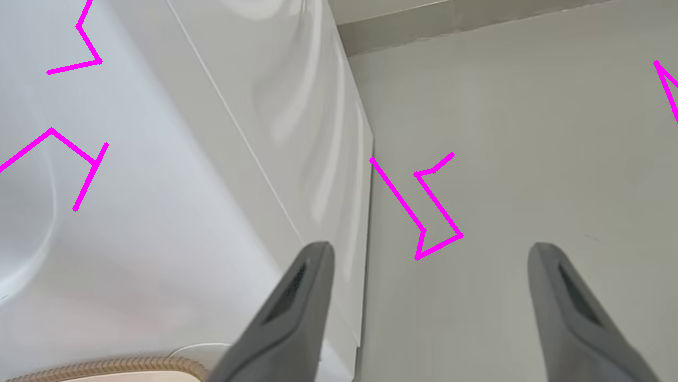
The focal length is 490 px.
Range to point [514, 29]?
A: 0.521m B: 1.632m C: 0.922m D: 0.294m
C: 0.922m
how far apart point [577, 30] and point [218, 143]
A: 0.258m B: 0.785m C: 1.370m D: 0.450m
B: 0.785m
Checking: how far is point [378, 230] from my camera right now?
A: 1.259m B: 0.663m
B: 0.663m
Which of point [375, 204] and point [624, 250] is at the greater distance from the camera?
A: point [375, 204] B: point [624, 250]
A: point [375, 204]
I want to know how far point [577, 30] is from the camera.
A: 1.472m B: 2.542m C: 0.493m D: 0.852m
D: 0.852m
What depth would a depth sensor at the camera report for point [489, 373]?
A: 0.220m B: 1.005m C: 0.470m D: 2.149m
C: 0.470m
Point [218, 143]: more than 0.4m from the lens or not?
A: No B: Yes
A: No
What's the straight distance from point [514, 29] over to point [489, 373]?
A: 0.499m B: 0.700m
B: 0.700m
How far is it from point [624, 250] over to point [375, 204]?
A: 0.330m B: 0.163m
A: 0.330m
